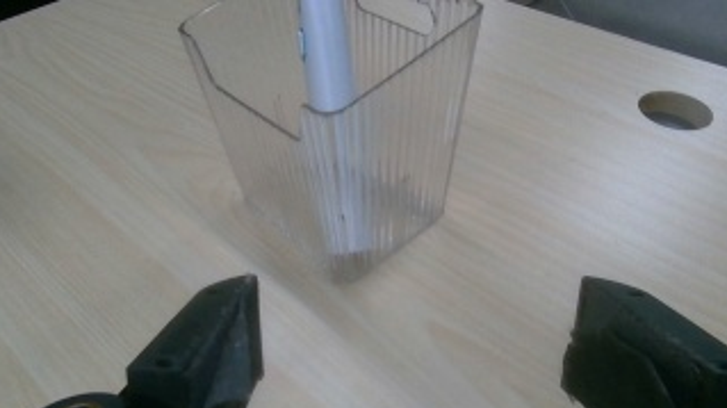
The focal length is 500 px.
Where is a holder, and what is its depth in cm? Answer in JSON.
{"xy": [345, 147], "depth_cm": 18.8}
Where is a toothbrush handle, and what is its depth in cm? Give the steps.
Pixel: (329, 58)
Opposite edges: (304, 57), (350, 53)
Span in the image = √((350 − 304)² + (57 − 53)²) = 46 px
True span ≈ 1.9 cm
Distance from the camera = focal length × true span / span in the image = 500 × 1.9 / 46 = 20.7 cm
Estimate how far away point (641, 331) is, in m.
0.079
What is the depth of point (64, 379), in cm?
23.1
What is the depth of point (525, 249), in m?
0.275
